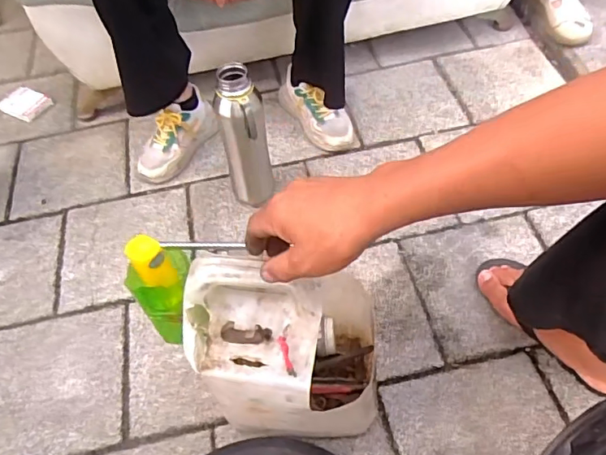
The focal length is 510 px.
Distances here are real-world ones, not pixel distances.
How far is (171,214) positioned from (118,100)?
36.1cm

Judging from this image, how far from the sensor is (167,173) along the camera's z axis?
40.92 inches

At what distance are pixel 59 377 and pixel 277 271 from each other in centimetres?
53.6

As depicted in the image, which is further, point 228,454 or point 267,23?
point 267,23

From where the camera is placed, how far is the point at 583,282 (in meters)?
0.597

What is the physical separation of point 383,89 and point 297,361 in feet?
2.684

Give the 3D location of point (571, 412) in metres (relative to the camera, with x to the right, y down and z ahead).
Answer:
(0.396, 0.273, 0.755)

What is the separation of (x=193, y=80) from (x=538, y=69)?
789mm

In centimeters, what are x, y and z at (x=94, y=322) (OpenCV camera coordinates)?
(-35.4, 16.2, 86.8)

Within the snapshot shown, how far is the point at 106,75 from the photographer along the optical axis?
108.9cm

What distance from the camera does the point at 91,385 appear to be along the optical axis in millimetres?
801

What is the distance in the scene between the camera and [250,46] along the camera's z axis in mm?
1122

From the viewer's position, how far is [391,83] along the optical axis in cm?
120.8

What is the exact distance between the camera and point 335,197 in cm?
41.6

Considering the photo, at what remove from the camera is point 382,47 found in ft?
4.048

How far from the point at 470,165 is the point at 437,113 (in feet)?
2.636

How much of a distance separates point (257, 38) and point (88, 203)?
0.496m

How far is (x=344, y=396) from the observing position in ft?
2.465

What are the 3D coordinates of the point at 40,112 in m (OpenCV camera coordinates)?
(-0.614, -0.269, 1.195)

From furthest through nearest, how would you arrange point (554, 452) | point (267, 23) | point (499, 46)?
point (499, 46) > point (267, 23) > point (554, 452)

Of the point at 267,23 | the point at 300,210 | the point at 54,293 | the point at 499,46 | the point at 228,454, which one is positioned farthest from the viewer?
the point at 499,46

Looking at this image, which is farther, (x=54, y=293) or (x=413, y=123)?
(x=413, y=123)

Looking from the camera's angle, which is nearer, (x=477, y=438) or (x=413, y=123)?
(x=477, y=438)
